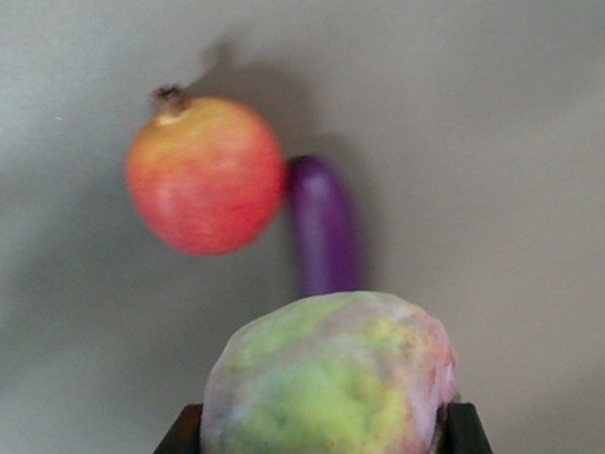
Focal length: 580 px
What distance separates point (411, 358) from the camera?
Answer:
That's 134mm.
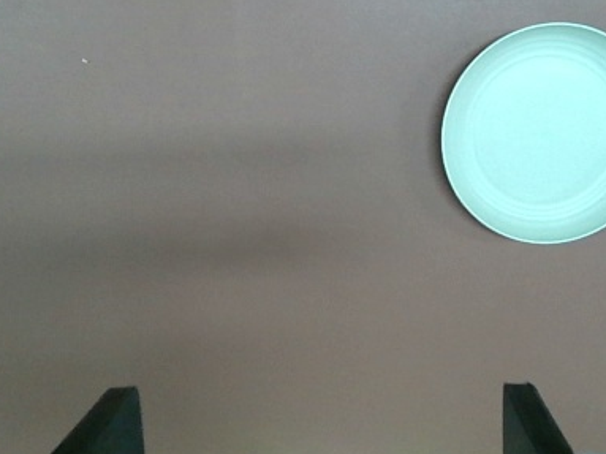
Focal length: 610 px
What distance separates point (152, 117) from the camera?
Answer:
That's 642mm.
